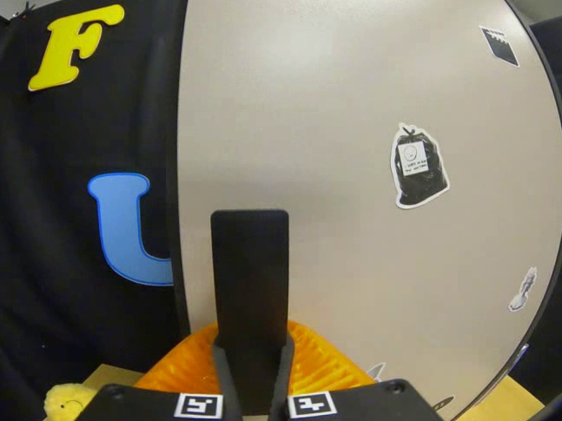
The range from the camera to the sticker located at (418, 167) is 18.7 cm.
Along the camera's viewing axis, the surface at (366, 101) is 18.0 cm out.
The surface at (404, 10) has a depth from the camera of 17.0 cm.
